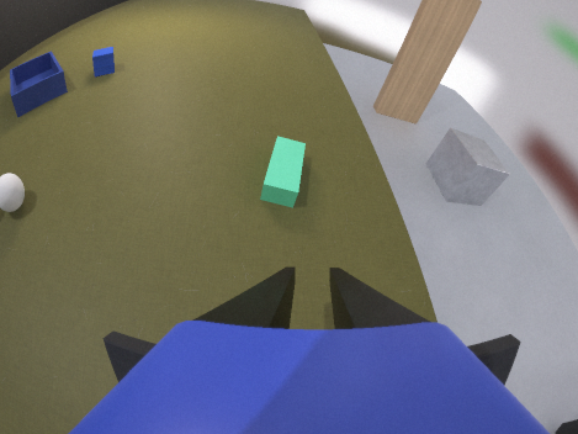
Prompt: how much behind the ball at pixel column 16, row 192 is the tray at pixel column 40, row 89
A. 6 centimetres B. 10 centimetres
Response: B. 10 centimetres

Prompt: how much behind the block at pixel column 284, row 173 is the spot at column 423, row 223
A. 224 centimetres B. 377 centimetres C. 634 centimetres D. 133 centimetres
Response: D. 133 centimetres

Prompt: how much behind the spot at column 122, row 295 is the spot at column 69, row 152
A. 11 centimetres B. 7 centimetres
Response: B. 7 centimetres

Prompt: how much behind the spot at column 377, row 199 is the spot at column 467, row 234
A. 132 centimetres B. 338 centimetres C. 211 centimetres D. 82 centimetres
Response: A. 132 centimetres

